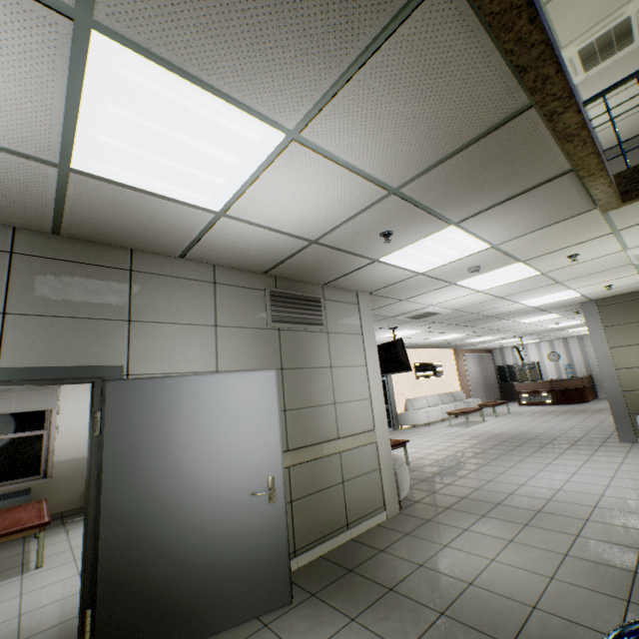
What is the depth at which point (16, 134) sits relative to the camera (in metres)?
1.70

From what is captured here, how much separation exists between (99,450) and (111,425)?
8.9 inches

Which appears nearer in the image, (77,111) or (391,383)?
(77,111)

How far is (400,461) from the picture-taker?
16.4 feet

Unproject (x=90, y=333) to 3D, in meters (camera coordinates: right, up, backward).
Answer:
(-1.93, -0.12, -2.69)

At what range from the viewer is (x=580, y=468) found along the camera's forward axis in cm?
568

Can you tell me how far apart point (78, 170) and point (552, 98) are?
2.79 m

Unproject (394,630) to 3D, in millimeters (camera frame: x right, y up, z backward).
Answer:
(567, -2339, -2402)

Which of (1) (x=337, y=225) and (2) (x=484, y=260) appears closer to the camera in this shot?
(1) (x=337, y=225)

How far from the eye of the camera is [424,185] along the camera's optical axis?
2506mm

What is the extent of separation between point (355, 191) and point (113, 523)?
3.14m

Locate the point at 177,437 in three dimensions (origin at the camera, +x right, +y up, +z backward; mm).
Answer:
(-1209, -1005, -2715)

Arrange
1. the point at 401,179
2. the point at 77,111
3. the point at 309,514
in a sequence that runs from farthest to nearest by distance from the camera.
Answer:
the point at 309,514 > the point at 401,179 > the point at 77,111

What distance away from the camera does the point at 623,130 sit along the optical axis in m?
7.15

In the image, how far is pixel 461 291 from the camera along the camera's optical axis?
5.73 metres

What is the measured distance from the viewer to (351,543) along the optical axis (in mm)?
3805

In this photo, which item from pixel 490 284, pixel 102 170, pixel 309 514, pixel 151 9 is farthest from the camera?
pixel 490 284

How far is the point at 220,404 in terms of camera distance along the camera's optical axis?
2920 mm

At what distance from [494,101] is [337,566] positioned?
13.7 ft

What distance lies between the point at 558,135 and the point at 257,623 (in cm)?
421

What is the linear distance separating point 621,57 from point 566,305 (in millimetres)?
4992

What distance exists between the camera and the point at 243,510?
9.16ft

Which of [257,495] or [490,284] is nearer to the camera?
[257,495]
